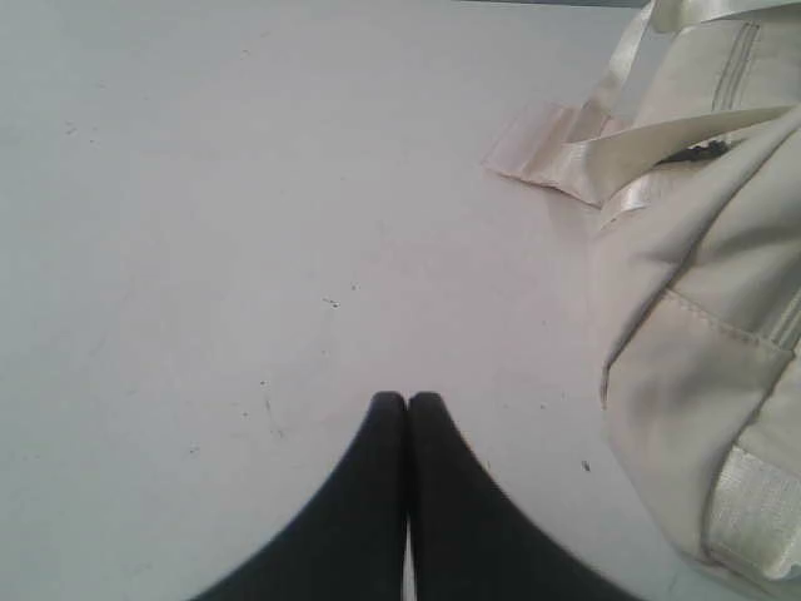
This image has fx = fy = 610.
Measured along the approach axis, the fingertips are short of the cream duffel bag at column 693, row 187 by 5.1 inches.
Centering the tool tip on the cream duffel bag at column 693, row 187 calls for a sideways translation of 4.3 inches right.
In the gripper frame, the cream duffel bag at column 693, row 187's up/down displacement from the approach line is 0.8 inches up.
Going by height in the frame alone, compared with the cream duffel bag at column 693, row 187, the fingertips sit lower.
